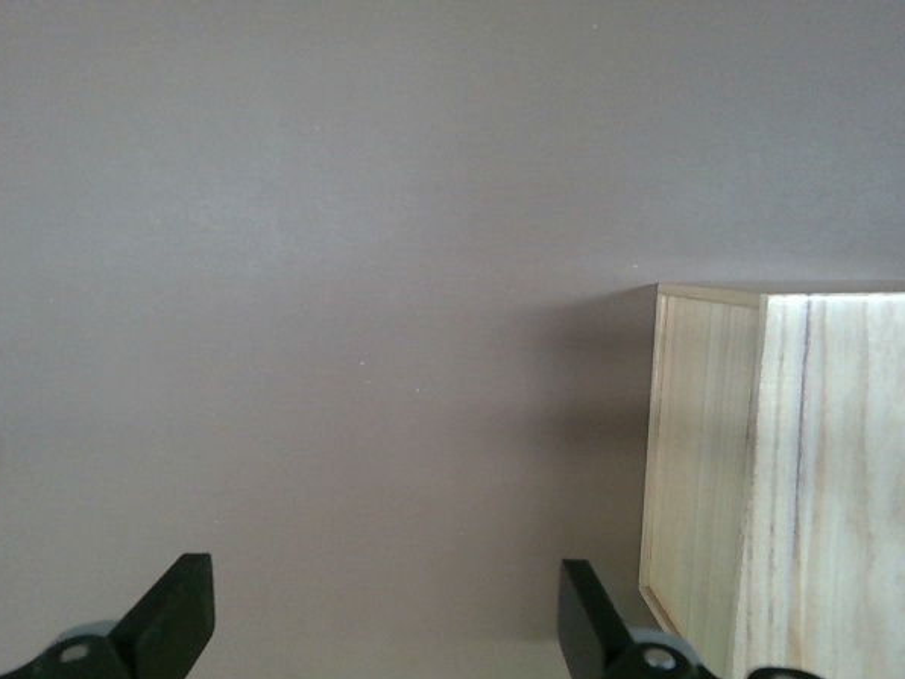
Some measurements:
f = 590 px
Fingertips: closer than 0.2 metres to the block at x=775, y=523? no
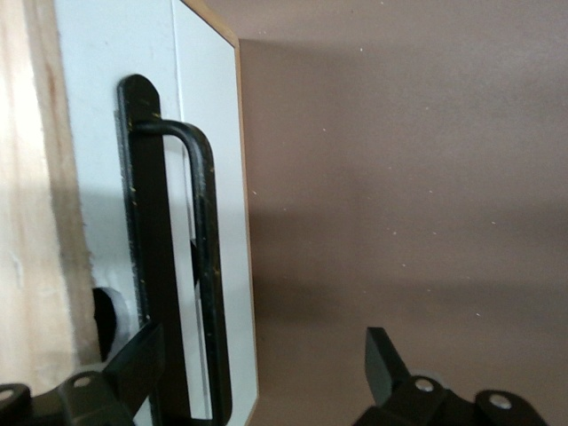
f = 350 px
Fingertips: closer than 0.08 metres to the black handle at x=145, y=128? no
